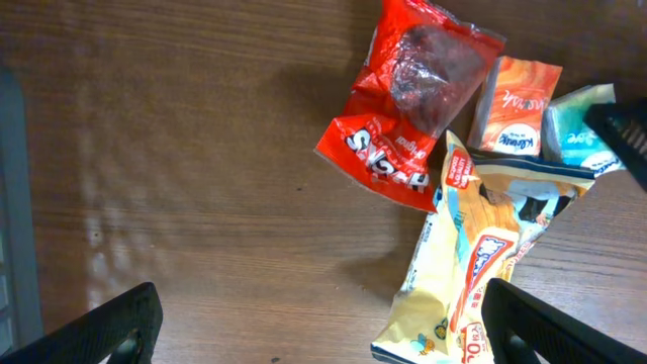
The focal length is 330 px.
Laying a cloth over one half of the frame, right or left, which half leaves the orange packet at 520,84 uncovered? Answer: left
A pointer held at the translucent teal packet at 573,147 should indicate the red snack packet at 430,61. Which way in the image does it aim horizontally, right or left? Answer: left
